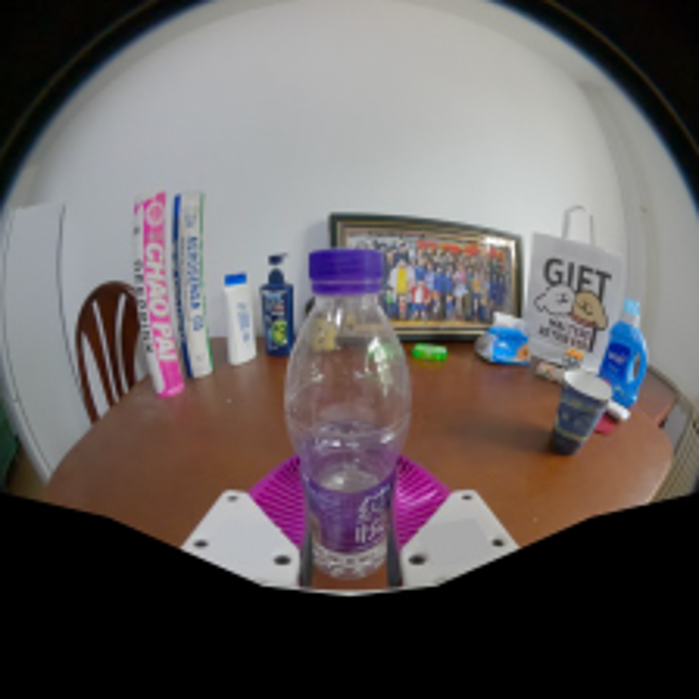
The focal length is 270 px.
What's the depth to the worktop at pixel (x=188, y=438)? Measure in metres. 0.332
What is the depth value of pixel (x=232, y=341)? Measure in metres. 0.570
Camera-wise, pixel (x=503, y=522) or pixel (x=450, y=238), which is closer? pixel (x=503, y=522)
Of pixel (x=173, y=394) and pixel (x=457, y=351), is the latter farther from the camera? Yes.
